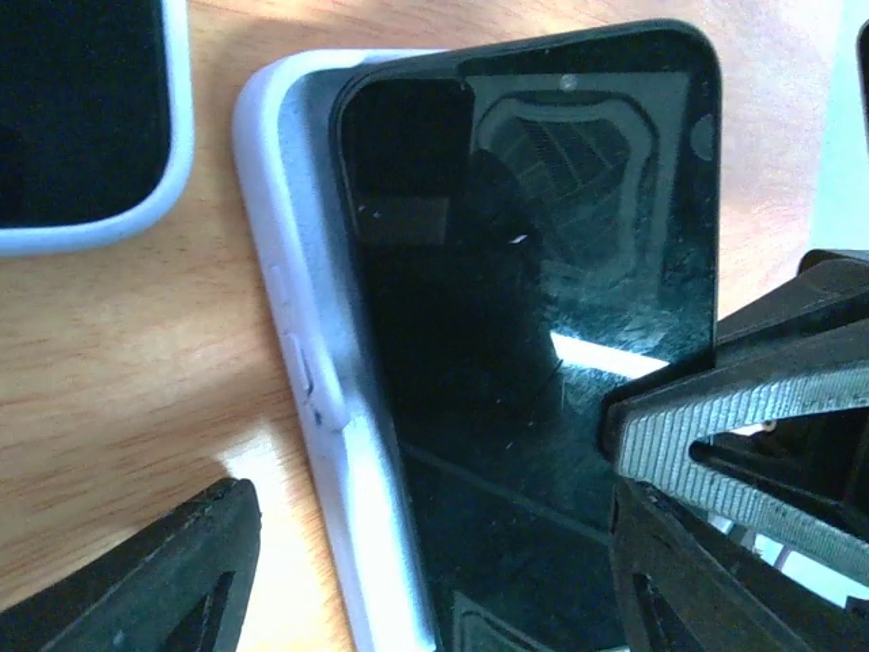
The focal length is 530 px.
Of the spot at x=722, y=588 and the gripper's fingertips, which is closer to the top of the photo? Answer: the gripper's fingertips
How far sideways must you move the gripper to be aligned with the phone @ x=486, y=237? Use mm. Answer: right by 9 millimeters
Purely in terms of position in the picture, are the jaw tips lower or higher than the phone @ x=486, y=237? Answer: lower
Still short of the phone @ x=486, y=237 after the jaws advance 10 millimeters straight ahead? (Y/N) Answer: Y
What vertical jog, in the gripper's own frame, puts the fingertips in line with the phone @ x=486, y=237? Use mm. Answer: up by 44 millimeters
